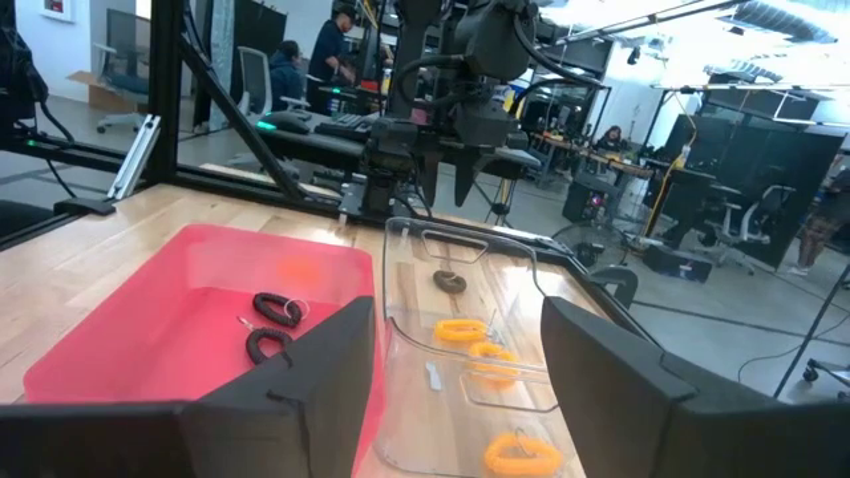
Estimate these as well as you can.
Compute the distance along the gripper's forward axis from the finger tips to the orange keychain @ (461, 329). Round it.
32 cm

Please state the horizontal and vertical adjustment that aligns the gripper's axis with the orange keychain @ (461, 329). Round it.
right: 3 cm / down: 20 cm

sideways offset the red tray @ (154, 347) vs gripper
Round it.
left: 23 cm

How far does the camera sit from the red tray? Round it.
34 cm

